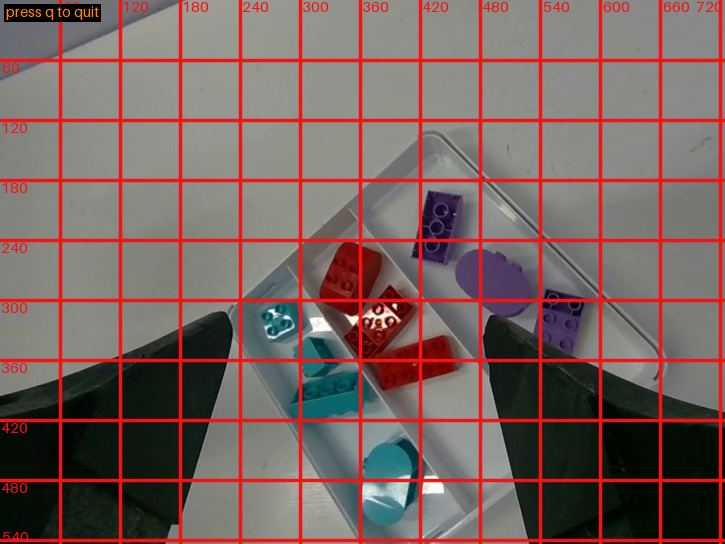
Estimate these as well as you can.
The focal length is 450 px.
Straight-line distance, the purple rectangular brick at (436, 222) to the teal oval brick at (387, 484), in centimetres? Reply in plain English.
About 21.9 cm.
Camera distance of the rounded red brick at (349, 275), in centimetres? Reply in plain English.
I'd say 38.9 cm.
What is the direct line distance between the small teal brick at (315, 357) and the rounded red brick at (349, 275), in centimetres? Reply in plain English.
Somewhere around 7.8 cm.
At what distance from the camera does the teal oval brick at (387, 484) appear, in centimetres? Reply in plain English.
It's 35.3 cm away.
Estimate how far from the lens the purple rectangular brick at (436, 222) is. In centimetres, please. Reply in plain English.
Depth: 39.0 cm.
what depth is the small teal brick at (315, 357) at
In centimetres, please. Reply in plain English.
39.3 cm, roughly.
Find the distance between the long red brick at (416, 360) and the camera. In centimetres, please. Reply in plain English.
The camera is 37.3 cm from the long red brick at (416, 360).
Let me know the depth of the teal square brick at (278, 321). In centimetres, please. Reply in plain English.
Estimated at 42.5 cm.
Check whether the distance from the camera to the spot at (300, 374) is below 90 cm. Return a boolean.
true
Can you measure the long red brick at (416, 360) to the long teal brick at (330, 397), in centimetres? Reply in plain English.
It comes to 7.9 cm.
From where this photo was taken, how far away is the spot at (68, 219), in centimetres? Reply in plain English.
About 58.2 cm.
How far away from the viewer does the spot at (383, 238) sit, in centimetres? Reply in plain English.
It's about 42.5 cm away.
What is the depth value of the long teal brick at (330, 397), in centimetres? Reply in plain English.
It's 37.7 cm away.
